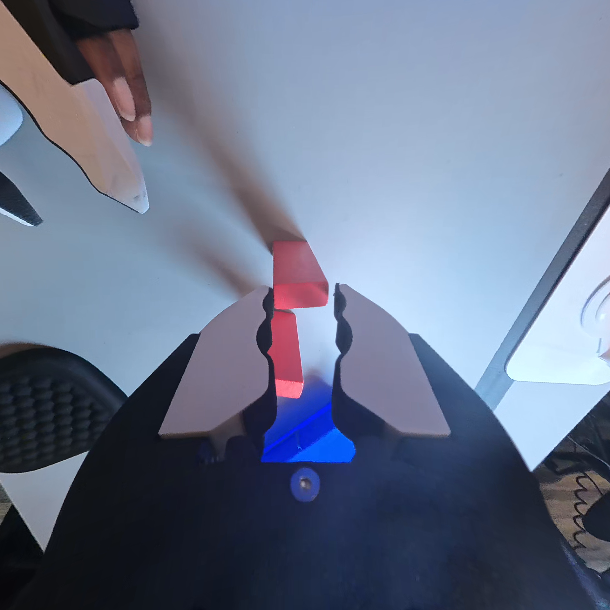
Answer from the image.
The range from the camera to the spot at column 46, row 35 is 0.081 m.
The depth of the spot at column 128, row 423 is 0.065 m.
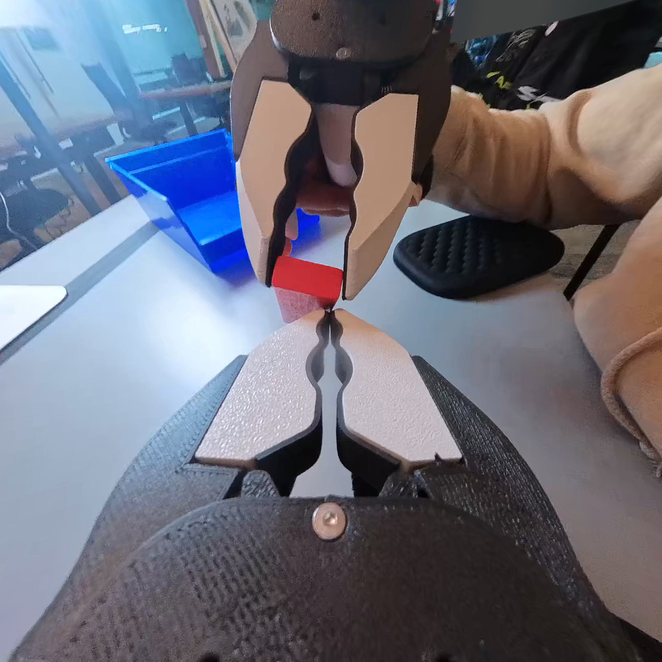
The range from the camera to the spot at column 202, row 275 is 0.368 m.
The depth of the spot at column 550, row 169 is 0.277 m.
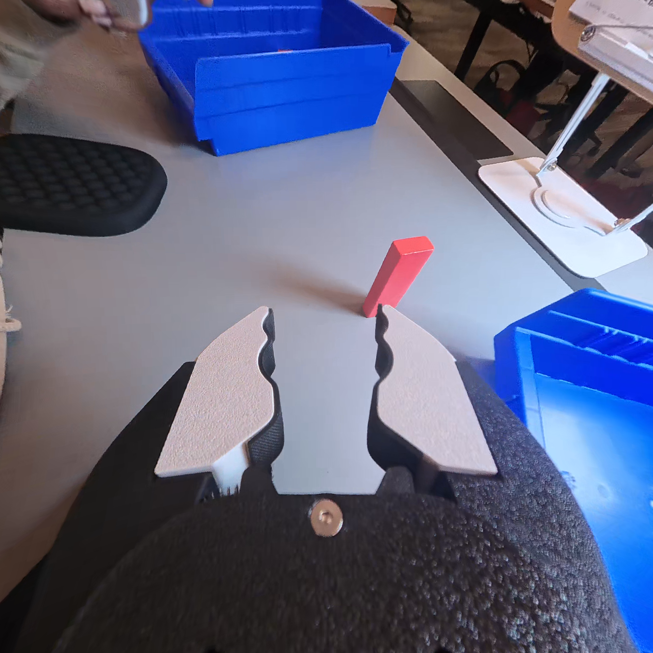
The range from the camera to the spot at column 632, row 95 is 2.704 m.
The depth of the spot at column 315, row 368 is 0.242 m.
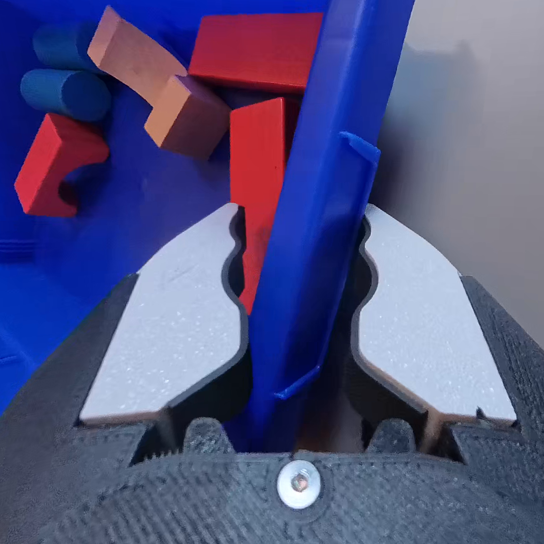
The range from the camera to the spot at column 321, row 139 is 0.096 m.
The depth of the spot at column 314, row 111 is 0.096 m.
